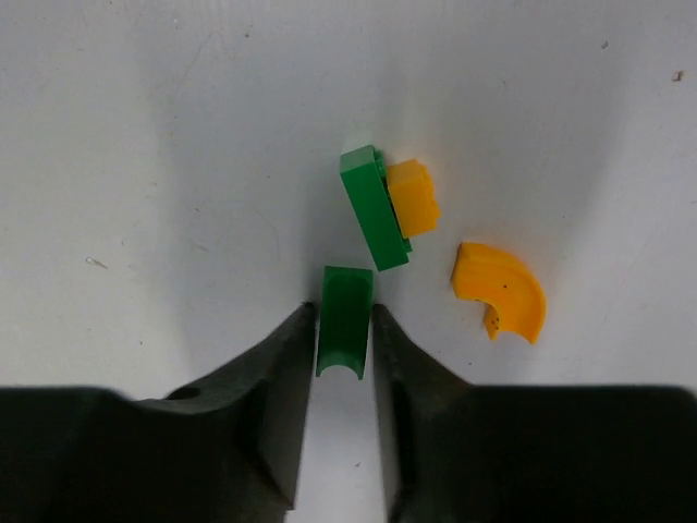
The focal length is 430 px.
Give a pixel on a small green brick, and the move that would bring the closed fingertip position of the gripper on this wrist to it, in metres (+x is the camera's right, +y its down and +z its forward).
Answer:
[346, 341], offset (0.002, 0.009, -0.006)

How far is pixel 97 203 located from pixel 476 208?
0.114 m

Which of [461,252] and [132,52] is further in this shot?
[461,252]

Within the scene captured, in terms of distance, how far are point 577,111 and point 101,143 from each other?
0.131 m

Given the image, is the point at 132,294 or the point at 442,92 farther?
the point at 132,294

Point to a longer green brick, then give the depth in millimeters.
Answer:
[373,208], 113 millimeters

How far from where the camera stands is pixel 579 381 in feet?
0.544

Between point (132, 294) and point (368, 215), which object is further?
point (132, 294)

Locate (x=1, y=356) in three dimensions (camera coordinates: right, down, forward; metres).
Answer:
(-0.133, 0.036, 0.158)

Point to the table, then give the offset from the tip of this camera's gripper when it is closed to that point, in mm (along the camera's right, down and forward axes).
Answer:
[164,131], offset (-48, -54, -32)

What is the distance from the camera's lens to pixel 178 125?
0.116 meters

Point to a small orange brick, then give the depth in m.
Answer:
(414, 196), 0.113 m

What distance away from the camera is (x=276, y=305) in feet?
0.481

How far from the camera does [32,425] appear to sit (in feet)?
0.107

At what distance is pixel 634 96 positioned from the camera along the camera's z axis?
113 millimetres

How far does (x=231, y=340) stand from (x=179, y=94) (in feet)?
0.276

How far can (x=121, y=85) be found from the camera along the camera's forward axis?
0.363 ft

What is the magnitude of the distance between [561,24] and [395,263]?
2.87 inches

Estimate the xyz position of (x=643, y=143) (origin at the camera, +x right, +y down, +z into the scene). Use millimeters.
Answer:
(80, -33, 119)

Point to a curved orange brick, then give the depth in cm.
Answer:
(501, 288), 13.6 cm

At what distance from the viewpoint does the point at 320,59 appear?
10.8 cm

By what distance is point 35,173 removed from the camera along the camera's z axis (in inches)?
4.83
